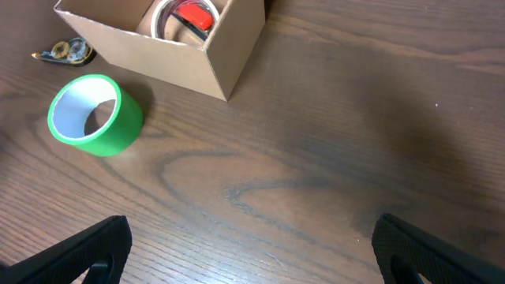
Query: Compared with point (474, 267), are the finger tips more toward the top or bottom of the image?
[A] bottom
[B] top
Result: B
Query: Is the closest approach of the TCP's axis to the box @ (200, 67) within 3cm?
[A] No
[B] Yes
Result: A
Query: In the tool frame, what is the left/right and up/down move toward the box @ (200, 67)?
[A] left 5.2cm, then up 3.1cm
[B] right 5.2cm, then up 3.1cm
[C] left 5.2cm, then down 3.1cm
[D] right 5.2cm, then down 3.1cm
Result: A
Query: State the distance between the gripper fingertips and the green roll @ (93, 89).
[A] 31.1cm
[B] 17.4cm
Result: A
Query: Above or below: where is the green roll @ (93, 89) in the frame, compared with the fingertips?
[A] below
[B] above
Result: B
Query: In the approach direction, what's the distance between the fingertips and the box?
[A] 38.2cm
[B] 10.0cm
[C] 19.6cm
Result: C
